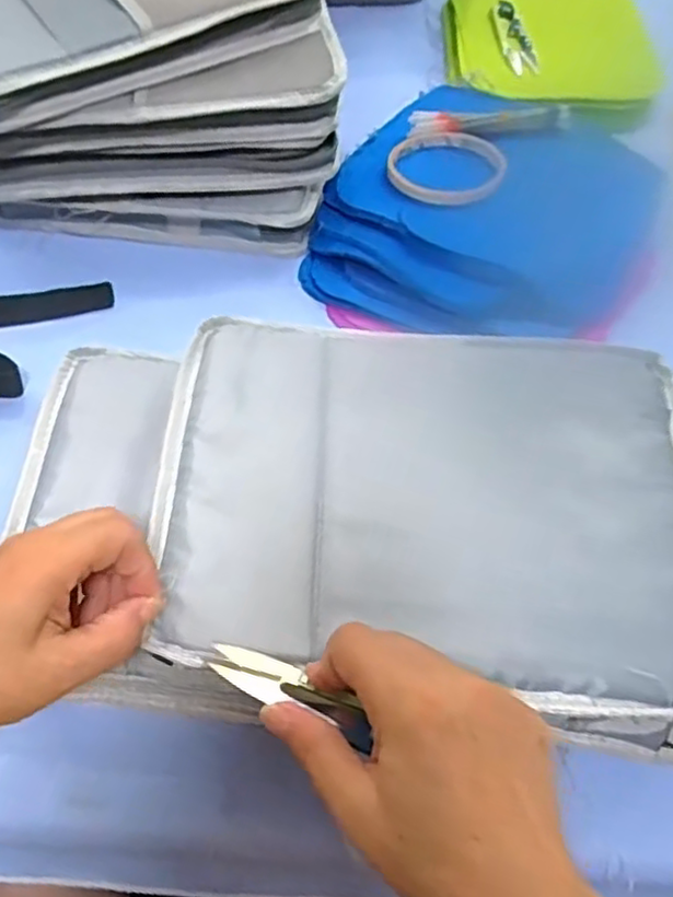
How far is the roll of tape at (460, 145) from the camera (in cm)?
55.6
